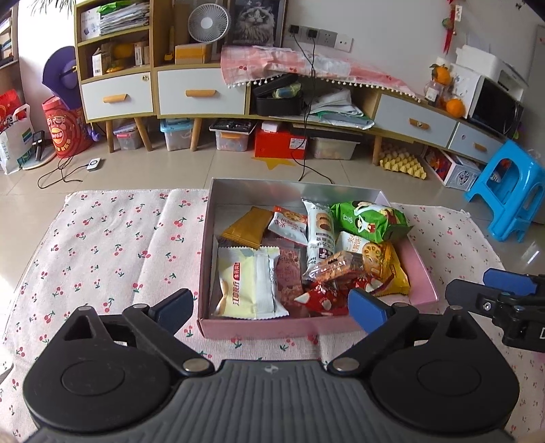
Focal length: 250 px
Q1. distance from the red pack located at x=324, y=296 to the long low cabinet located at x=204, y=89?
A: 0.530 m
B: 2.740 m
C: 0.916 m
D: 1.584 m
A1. C

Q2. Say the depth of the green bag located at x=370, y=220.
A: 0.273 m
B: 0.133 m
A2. A

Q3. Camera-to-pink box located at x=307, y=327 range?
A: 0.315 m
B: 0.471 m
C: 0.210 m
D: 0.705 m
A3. C

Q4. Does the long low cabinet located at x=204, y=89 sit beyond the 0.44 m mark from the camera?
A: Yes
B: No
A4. A

